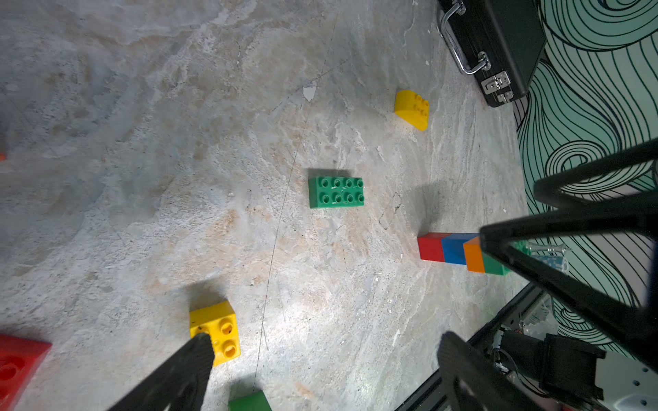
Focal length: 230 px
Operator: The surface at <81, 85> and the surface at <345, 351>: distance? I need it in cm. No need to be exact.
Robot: 34
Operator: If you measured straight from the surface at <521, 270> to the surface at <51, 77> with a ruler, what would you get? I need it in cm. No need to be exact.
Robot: 32
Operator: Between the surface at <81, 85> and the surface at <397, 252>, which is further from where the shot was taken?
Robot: surface at <397, 252>
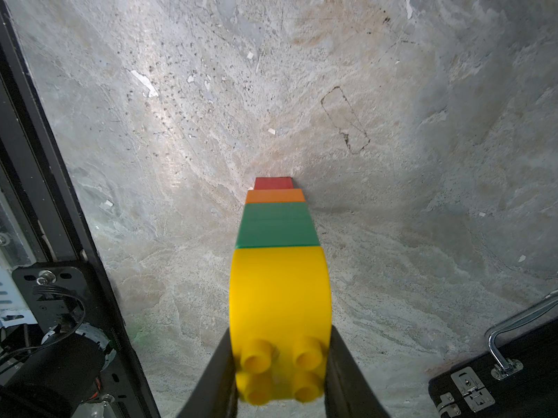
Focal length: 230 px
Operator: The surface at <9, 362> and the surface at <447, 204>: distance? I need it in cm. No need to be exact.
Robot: 43
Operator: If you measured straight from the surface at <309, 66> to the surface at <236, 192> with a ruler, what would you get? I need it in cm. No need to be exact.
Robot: 12
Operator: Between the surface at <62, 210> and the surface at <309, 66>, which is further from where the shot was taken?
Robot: surface at <62, 210>
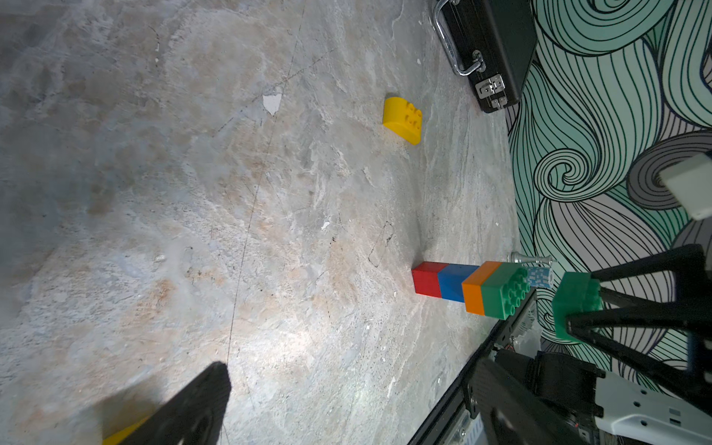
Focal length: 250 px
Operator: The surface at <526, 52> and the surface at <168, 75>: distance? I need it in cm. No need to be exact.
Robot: 59
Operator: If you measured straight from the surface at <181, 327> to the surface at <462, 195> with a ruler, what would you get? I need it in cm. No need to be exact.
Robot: 42
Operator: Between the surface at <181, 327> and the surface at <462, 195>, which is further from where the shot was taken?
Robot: surface at <462, 195>
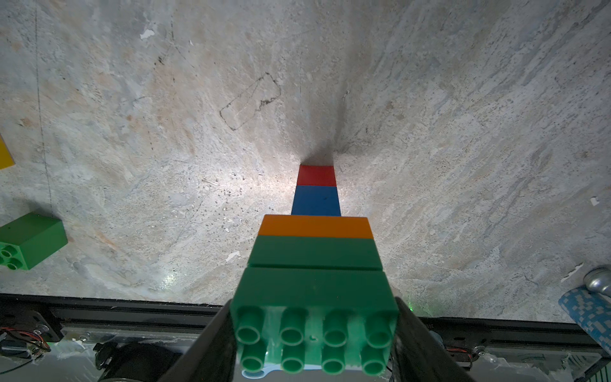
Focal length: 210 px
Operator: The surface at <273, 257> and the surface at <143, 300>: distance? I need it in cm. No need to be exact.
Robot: 30
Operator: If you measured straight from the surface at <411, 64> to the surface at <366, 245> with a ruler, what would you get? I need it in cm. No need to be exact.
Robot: 14
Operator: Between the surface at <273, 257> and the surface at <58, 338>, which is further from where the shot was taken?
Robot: surface at <58, 338>
